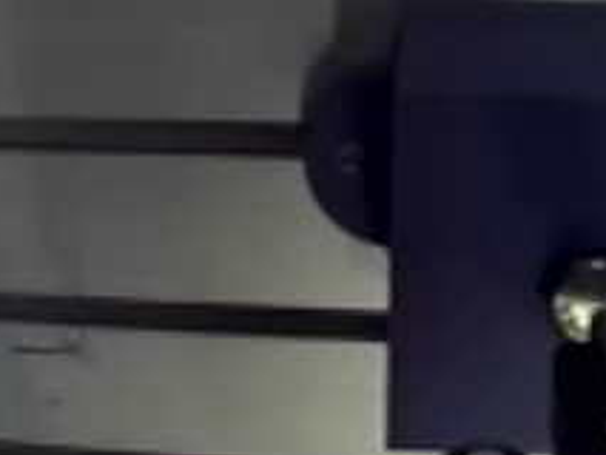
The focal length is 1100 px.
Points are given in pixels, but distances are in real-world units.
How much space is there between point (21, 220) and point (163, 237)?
0.039 meters

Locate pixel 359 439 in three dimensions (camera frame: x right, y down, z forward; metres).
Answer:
(0.015, 0.058, 0.296)

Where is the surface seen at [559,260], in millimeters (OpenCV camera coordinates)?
(45, 6, 188)

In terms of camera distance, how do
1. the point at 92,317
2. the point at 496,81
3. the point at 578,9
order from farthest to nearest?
the point at 92,317, the point at 578,9, the point at 496,81

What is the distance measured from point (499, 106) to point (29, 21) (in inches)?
5.06

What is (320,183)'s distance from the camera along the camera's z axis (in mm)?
255

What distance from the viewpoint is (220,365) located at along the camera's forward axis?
29.1 cm

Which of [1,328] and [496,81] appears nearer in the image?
[496,81]

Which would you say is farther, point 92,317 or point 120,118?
point 92,317

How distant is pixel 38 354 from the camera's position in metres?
0.296

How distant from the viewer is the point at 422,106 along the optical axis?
0.590 feet

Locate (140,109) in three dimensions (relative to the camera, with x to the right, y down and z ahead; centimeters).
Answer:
(-3.9, -2.8, 26.1)

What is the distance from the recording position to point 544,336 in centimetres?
19.6

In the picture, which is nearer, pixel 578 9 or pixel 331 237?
pixel 578 9

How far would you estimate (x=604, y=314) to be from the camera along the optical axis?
0.559 feet

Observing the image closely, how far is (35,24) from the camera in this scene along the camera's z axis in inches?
10.05

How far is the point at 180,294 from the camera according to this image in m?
0.283

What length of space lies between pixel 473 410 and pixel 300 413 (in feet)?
0.321

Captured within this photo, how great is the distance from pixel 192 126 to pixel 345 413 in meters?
0.088

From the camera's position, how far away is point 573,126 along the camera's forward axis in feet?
0.586

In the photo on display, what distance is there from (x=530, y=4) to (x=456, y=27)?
0.096ft

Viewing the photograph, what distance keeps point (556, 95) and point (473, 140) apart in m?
0.016

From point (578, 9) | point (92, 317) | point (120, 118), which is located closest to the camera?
point (578, 9)
